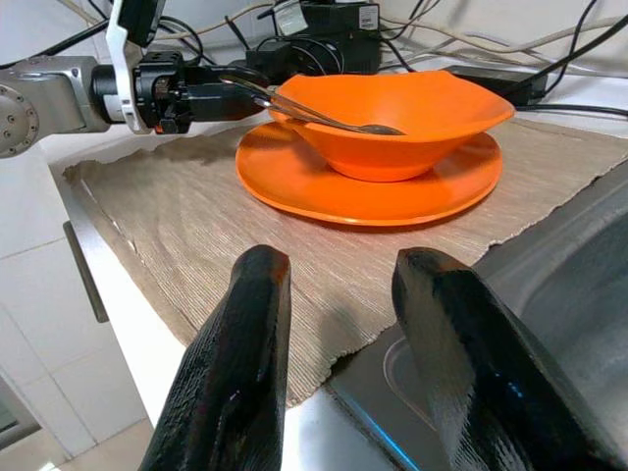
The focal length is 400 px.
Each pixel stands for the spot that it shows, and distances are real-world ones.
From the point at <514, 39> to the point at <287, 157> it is 35 centimeters.
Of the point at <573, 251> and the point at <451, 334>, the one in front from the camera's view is the point at <451, 334>.
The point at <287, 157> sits 36 centimeters from the camera.
